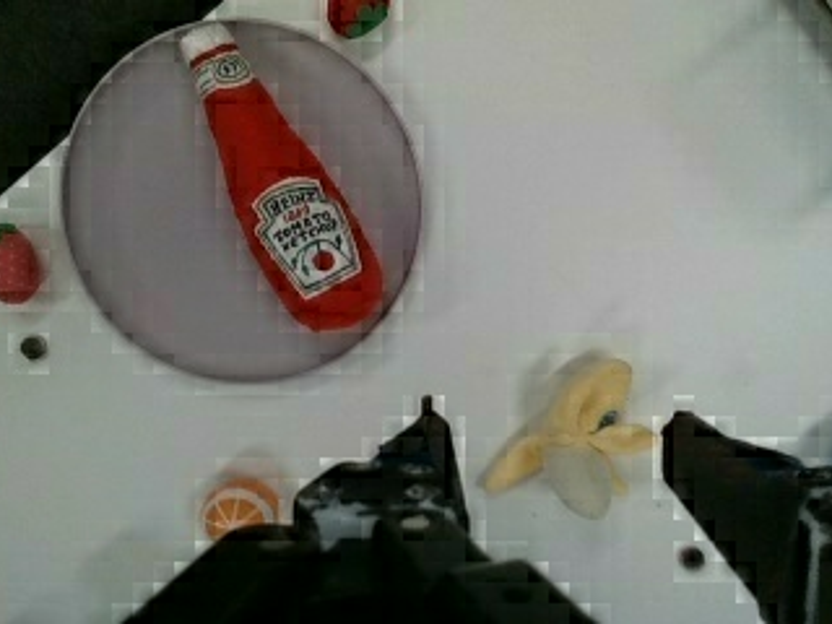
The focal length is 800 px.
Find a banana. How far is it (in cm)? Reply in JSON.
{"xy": [568, 435], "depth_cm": 56.4}
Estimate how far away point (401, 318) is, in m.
0.560
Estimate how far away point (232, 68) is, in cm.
51.8
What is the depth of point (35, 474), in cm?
54.8
